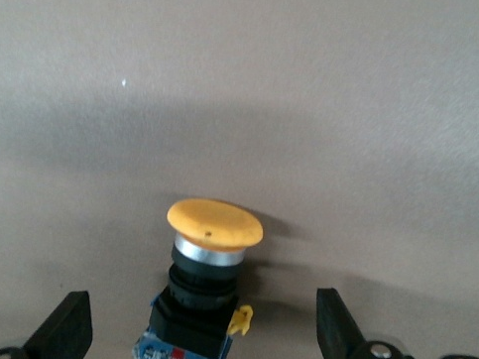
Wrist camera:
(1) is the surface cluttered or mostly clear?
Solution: mostly clear
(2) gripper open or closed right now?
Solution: The gripper is open.
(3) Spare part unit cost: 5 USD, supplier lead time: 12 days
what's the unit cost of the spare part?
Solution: The unit cost is 5 USD.
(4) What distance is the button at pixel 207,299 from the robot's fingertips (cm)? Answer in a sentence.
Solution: That's about 1.5 centimetres.
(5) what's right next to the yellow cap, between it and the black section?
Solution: a silver ring
